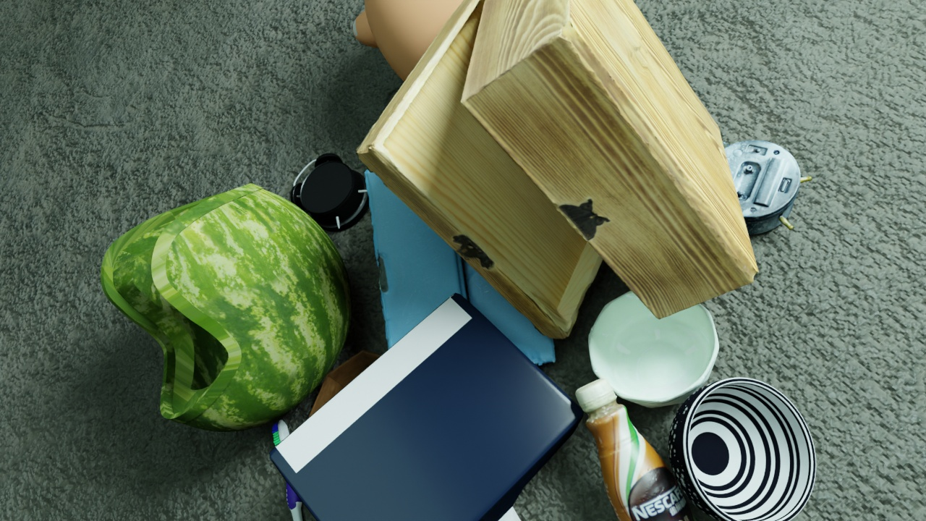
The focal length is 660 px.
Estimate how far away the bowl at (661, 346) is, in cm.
63.1
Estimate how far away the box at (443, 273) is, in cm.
69.1
